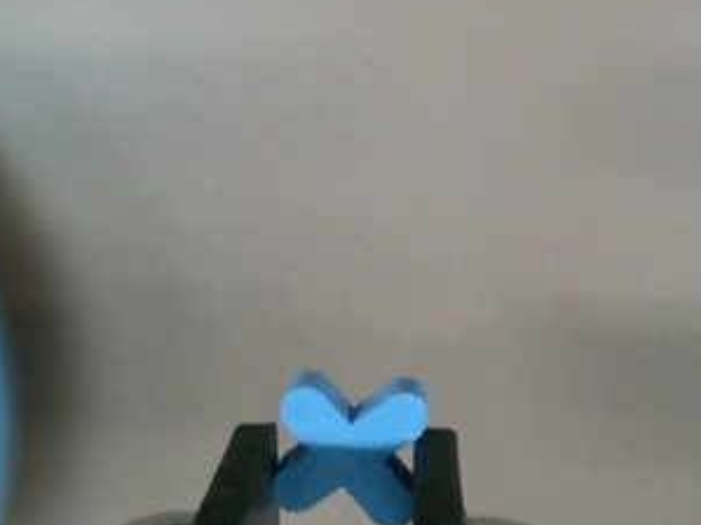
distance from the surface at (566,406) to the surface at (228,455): 5 in
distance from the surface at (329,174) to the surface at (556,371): 3 in
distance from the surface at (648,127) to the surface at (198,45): 5 in
